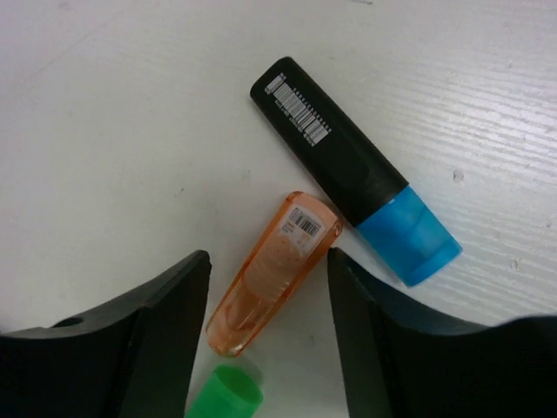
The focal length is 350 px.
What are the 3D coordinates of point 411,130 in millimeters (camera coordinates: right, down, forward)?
(53, -33, 138)

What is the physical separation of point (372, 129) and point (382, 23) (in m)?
0.04

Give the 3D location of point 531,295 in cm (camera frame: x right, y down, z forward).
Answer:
(9.8, 3.3, 13.2)

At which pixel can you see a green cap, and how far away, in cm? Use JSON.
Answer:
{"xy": [225, 392], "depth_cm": 15.3}

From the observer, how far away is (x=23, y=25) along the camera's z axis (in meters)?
0.18

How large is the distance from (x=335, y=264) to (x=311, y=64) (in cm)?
8.5

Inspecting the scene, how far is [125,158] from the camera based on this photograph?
171 mm

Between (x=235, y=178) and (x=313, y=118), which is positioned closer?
(x=313, y=118)

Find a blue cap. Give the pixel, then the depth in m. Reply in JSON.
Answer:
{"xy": [409, 235], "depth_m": 0.129}

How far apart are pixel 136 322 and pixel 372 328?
5.3cm

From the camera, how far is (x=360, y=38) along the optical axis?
141 mm

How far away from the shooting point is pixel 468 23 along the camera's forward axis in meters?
0.13

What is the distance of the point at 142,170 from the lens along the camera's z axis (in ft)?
0.56

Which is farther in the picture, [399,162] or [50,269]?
[50,269]

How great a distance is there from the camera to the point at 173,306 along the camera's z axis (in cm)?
10.0

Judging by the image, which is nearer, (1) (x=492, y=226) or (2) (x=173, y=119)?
(1) (x=492, y=226)

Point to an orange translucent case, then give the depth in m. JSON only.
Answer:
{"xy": [273, 277], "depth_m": 0.143}

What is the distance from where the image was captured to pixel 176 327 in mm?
102

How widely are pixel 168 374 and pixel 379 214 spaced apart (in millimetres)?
89

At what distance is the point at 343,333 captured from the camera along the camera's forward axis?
115mm
